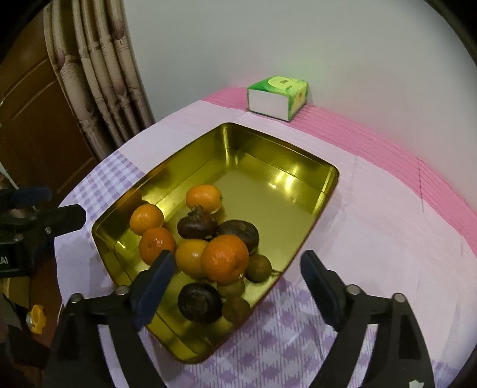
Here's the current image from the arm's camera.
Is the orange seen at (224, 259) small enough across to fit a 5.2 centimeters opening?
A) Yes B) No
A) Yes

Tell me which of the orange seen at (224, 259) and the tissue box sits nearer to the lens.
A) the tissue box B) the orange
B) the orange

